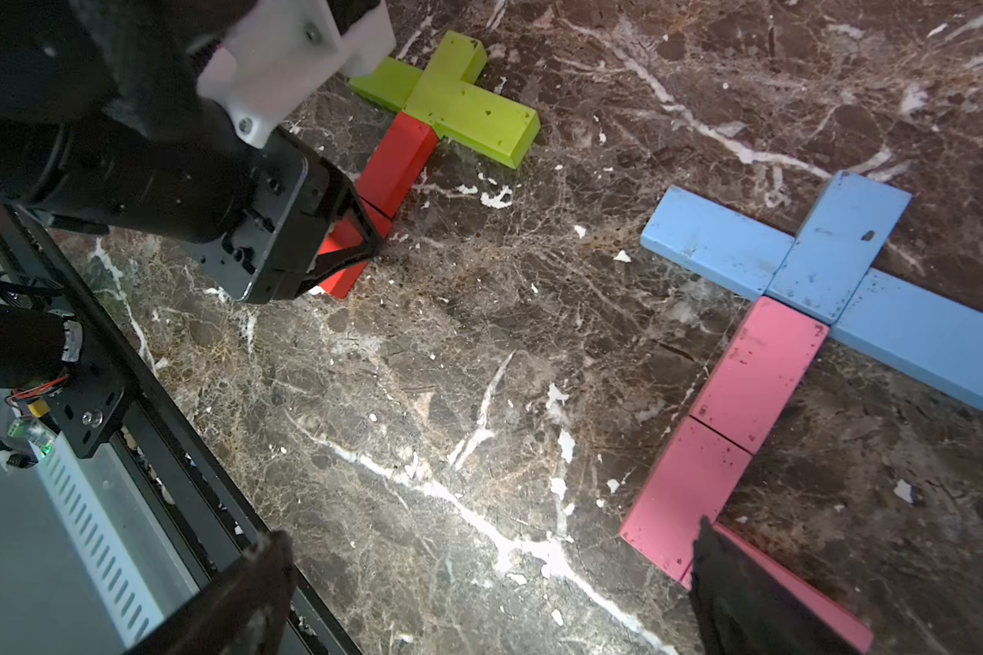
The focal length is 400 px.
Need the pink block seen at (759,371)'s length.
approximately 6.0 cm
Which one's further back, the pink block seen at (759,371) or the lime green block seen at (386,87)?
the lime green block
